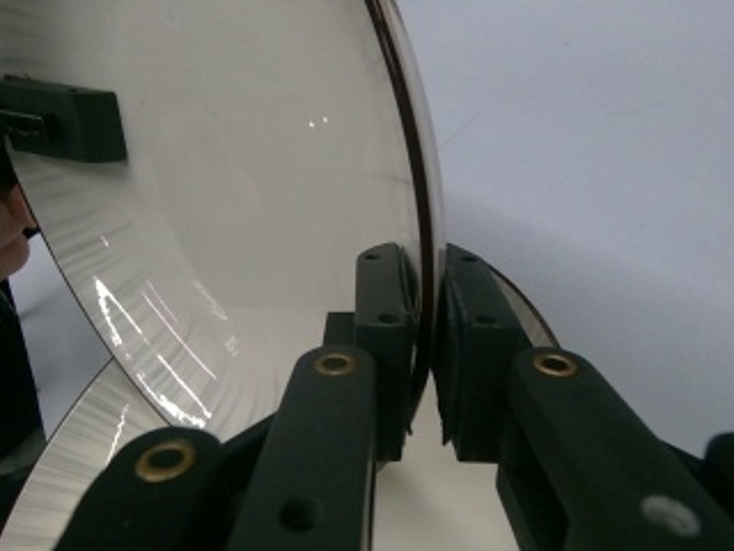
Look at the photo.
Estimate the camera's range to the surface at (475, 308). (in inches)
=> 3.2 inches
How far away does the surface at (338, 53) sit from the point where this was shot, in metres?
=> 0.104 metres
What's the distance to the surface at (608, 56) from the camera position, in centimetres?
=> 27.6 centimetres
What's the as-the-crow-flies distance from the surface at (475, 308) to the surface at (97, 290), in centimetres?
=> 16.5 centimetres
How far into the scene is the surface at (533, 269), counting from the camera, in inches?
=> 7.7 inches
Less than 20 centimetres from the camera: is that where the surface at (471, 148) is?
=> No
